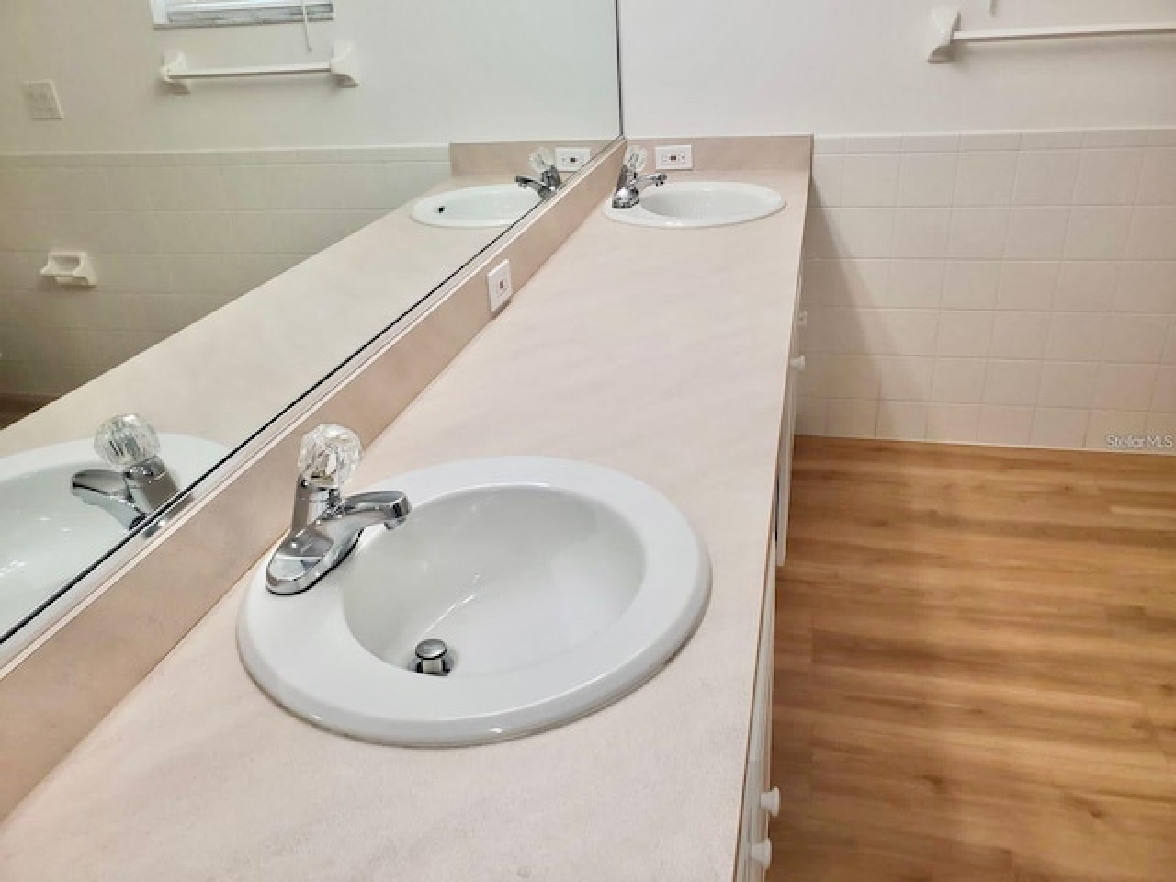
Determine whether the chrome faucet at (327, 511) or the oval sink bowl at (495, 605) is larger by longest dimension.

oval sink bowl

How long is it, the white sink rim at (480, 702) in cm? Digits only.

39.2

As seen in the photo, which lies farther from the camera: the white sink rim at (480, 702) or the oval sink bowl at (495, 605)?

oval sink bowl

